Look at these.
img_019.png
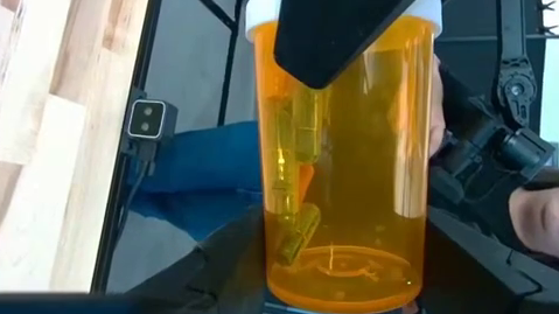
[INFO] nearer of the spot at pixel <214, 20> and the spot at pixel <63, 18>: the spot at pixel <63, 18>
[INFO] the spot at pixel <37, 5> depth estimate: 0.362 m
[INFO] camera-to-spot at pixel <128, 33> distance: 0.463 m
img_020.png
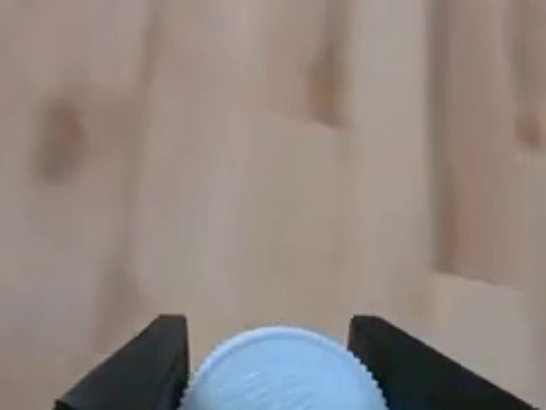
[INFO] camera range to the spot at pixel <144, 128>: 0.283 m
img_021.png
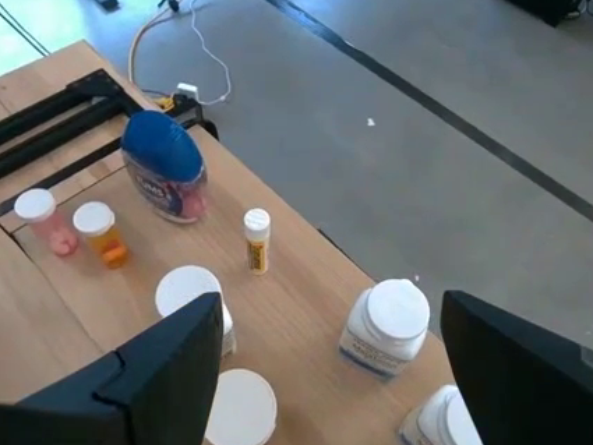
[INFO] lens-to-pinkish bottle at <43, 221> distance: 0.328 m
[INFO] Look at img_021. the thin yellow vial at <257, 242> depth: 0.321 m
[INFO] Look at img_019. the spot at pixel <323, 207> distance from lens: 0.084 m
